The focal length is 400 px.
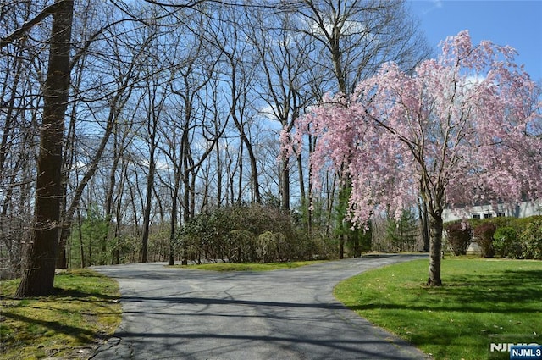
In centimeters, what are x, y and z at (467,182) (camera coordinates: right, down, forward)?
(494, 6, 997)

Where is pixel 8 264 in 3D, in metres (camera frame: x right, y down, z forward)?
(-3.38, 1.09, 5.10)

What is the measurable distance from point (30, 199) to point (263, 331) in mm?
4066

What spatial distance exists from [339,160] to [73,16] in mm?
6205

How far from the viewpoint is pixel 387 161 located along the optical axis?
9.59 meters

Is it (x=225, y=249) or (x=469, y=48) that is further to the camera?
(x=225, y=249)

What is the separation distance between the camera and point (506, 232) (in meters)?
16.6

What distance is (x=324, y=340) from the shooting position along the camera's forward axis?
16.9 feet

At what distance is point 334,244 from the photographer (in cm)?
2092

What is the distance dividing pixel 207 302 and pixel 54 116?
4.42 m

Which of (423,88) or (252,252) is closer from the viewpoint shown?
(423,88)

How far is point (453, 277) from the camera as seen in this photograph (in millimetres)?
10570

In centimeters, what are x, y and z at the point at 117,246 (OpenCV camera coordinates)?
(-1005, 438, 2588)

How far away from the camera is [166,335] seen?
215 inches

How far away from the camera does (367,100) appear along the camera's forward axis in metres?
9.61

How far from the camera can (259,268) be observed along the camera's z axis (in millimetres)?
14594

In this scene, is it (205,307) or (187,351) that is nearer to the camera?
(187,351)

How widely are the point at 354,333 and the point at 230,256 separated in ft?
41.0

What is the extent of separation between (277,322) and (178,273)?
28.0 feet

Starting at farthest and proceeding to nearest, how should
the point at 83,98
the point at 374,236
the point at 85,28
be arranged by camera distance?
the point at 374,236 > the point at 85,28 > the point at 83,98

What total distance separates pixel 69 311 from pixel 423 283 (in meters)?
7.63

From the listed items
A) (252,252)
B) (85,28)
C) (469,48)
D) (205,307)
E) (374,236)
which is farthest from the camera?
(374,236)

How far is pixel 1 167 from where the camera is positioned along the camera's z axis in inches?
203
